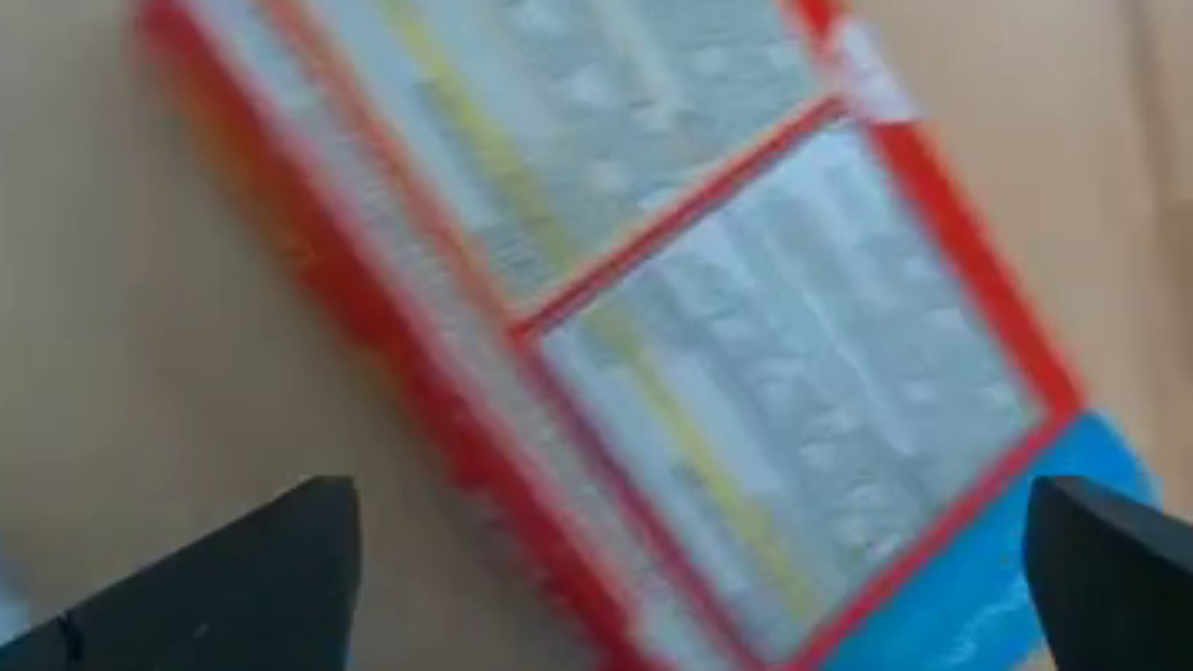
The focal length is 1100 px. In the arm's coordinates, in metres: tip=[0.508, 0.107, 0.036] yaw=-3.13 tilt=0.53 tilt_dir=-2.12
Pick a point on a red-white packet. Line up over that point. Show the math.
Red-white packet: pixel (625, 325)
Going straight down, the gripper lands at: (667, 527)
Gap right in the image ~ -0.006 m
Gap up in the image ~ 0.023 m
Image right, in the arm's axes = (cos(yaw), sin(yaw)) = (cos(-3.13), sin(-3.13)) = (-1.000, -0.012)
Image up, in the arm's axes = (-sin(yaw), cos(yaw)) = (0.012, -1.000)
Move = gap right * image right + gap up * image up = -0.006 * (-1.000, -0.012) + 0.023 * (0.012, -1.000) = (0.006, -0.023) m
Goal = tip + move = (0.508, 0.107) + (0.006, -0.023) = (0.514, 0.084) m
Distance to move = sqrt(0.006**2 + (-0.023)**2) = 0.024 m
Already lined up (within 0.02 m)? 0.024 >= 0.02, so no
